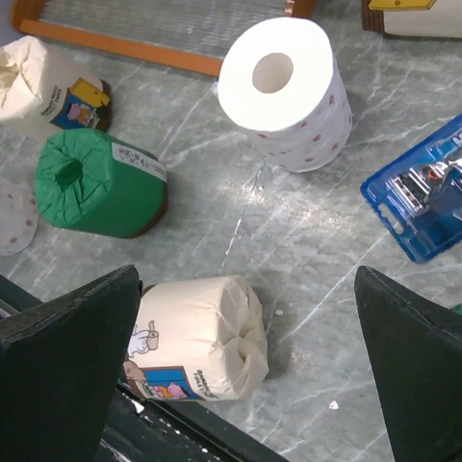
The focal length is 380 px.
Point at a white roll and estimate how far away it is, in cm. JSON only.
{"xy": [281, 86], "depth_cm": 33.5}
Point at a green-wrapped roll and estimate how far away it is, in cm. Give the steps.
Position in the image: (101, 185)
Endpoints: (93, 233), (111, 136)
Apparent size = sqrt((111 - 93)^2 + (233 - 136)^2) = 99 px
True size: about 10.9 cm
Depth = focal length * true size / apparent size = 380 * 10.9 / 99 = 41.8 cm
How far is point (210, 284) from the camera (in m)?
0.356
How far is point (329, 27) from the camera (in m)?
0.443
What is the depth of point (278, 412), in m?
0.395
